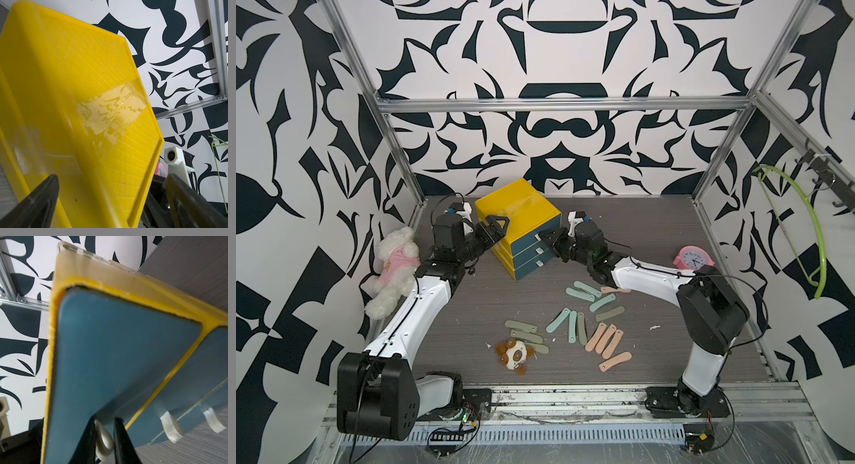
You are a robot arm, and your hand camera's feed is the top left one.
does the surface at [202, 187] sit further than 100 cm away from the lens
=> Nope.
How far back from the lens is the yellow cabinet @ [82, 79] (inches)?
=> 4.8 in.
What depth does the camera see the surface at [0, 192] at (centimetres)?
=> 21.3 cm.
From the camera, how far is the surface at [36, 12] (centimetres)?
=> 10.2 cm.
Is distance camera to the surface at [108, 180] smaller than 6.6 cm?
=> Nope.
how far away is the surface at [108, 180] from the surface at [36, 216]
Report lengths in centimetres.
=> 5.6 cm.
